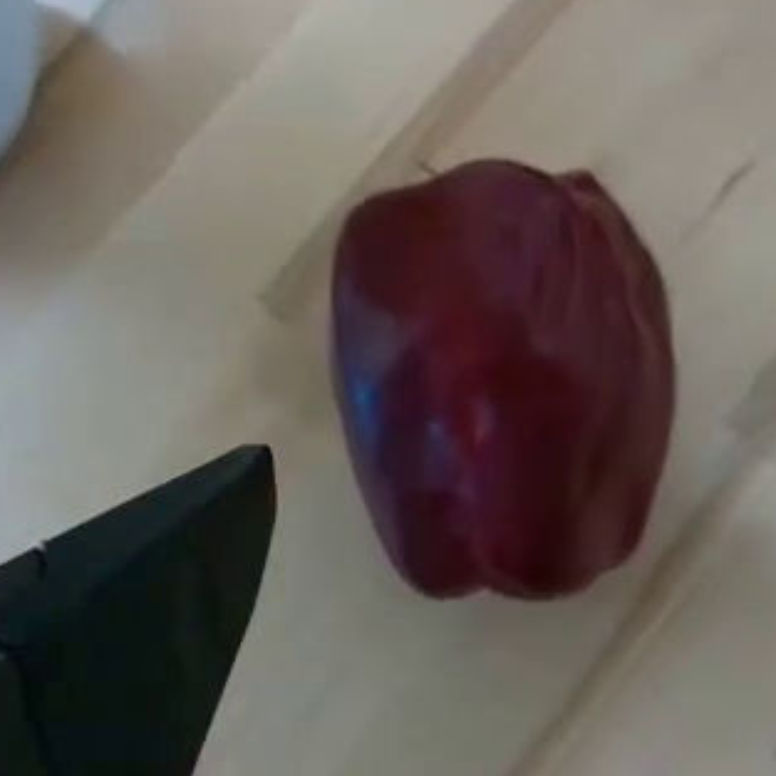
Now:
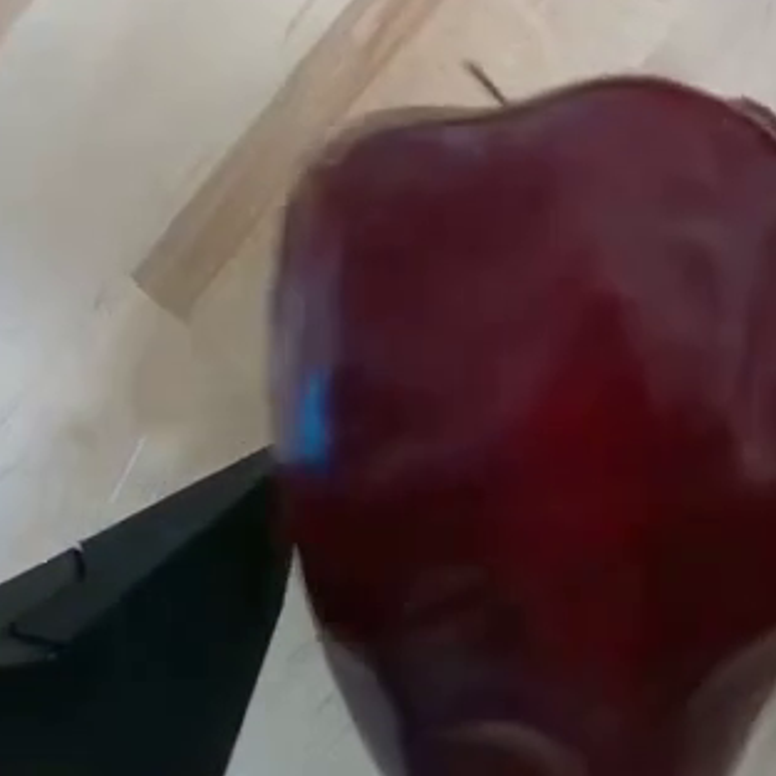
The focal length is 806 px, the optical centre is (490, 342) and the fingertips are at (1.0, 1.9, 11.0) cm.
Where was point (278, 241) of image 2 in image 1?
[333, 266]
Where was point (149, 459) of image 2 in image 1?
[263, 418]
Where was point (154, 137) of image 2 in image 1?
[276, 212]
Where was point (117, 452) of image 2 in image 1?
[243, 413]
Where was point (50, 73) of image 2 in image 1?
[213, 171]
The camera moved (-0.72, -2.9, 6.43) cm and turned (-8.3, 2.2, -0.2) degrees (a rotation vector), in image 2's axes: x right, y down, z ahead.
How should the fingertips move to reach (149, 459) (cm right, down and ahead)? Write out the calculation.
In image 1: (263, 418)
Lens distortion: small
Corrected for the turn = (263, 418) rotated by (8.3, -2.2, 0.2) degrees = (230, 300)
Parallax in y = 300 − 459 = -159 px
Pixels from centre = 300 − 342 = -42 px
Depth = (focal length × move down − pixels from centre × move ahead) ÷ parallax = (806 × (-2.9) − (-42) × 6.43) ÷ (-159) = (-2337.4 − (-270.06)) ÷ (-159) = -2067.34 ÷ (-159) = 13.0 cm
Right of the camera = (x − centre x) × depth ÷ focal length = (149 − 490) × 13.0 ÷ 806 = -5.5 cm
Down from the camera = (y − centre y) × depth ÷ focal length = (459 − 342) × 13.0 ÷ 806 = 1.9 cm
From the fingertips = (right, down, depth) − fingertips = (-5.5, 1.9, 13.0) − (1.0, 1.9, 11.0) = (-6.5, 0.0, 2.0) cm
Between the fingers? no
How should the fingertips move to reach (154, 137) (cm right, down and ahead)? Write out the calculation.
In image 1: (276, 212)
Lens distortion: small
Corrected for the turn = (276, 212) rotated by (8.3, -2.2, 0.2) degrees = (235, 85)
Parallax in x = 235 − 154 = 81 px
Pixels from centre = 235 − 490 = -255 px
Depth = (focal length × move right − pixels from centre × move ahead) ÷ parallax = (806 × (-0.72) − (-255) × 6.43) ÷ 81 = (-580.32 − (-1639.65)) ÷ 81 = 1059.33 ÷ 81 = 13.1 cm
Right of the camera = (x − centre x) × depth ÷ focal length = (154 − 490) × 13.1 ÷ 806 = -5.5 cm
Down from the camera = (y − centre y) × depth ÷ focal length = (137 − 342) × 13.1 ÷ 806 = -3.3 cm
From the fingertips = (right, down, depth) − fingertips = (-5.5, -3.3, 13.1) − (1.0, 1.9, 11.0) = (-6.5, -5.2, 2.1) cm
Between the fingers? no
